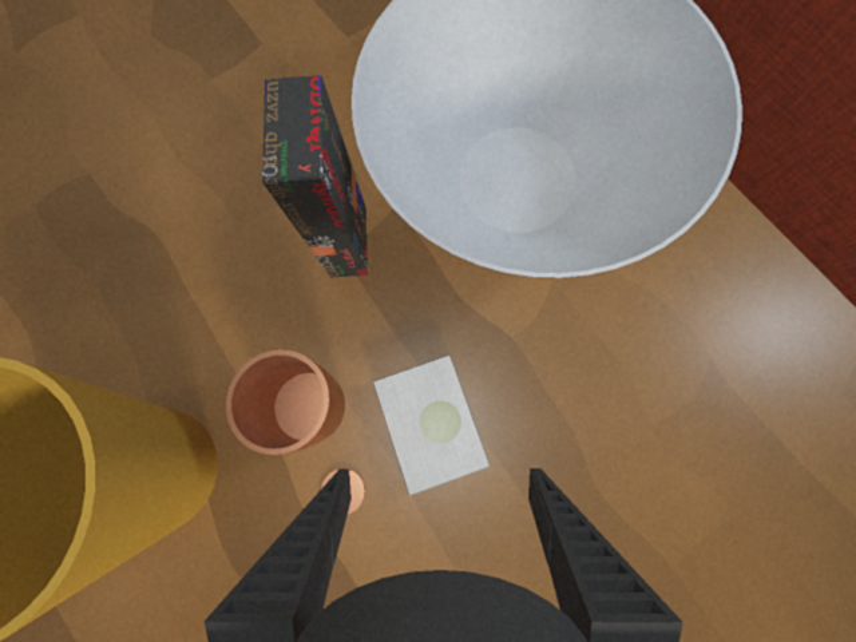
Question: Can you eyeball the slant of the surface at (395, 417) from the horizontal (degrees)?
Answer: 0

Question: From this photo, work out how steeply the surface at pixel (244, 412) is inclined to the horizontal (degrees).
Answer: 89

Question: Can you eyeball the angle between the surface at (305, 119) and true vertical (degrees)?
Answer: 90

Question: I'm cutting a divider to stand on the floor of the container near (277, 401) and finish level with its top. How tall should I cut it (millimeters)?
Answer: 50

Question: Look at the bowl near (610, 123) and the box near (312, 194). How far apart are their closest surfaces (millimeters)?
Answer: 6

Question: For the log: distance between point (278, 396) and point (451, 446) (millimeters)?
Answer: 99

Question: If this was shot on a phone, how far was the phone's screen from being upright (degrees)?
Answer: 77

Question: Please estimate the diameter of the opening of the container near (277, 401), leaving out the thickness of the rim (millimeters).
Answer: 42

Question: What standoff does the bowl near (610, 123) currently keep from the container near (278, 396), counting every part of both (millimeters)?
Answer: 76

